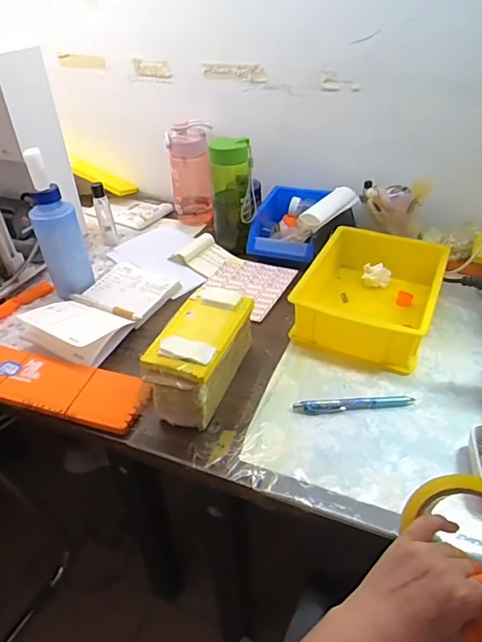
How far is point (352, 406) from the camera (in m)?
0.550
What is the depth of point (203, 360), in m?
0.528
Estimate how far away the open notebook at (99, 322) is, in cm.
71.6
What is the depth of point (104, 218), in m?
0.871
